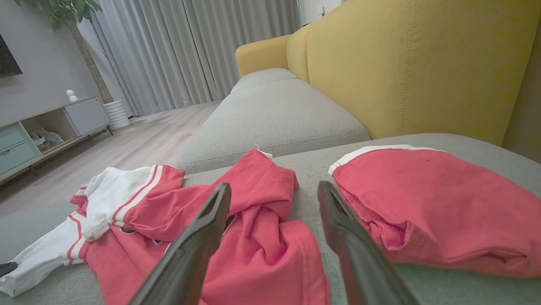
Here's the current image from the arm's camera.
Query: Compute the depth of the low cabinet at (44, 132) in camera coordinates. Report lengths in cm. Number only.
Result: 206.8
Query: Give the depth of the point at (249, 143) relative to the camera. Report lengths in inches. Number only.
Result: 23.0
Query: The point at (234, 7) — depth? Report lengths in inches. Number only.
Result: 124.1
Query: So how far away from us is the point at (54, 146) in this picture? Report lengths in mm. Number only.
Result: 2082
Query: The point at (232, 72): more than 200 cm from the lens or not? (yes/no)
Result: yes
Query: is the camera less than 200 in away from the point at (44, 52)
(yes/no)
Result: yes
